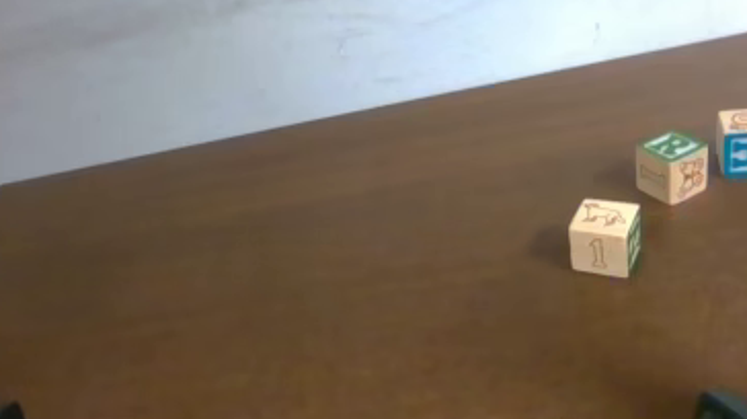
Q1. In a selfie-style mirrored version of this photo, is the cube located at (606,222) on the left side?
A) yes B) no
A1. A)

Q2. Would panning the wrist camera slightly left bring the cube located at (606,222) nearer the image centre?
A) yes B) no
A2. B)

